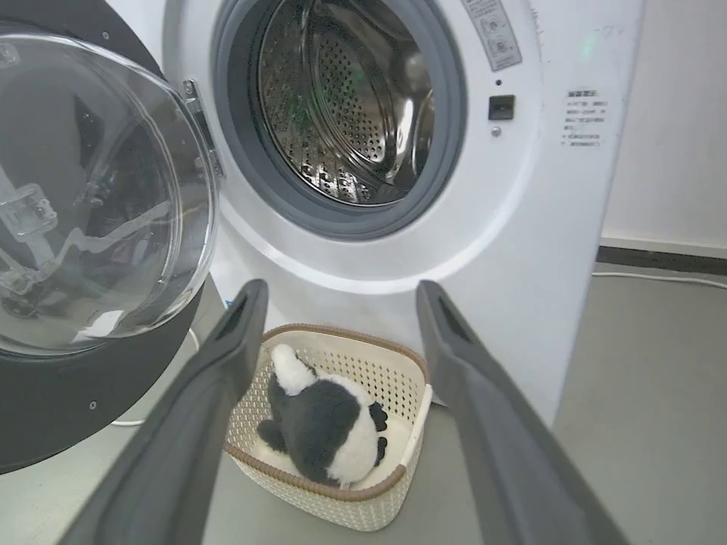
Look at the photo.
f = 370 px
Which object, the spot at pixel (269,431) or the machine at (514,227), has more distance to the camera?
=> the spot at pixel (269,431)
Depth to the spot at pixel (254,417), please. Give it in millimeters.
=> around 606 millimeters
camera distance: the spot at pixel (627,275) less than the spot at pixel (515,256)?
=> no
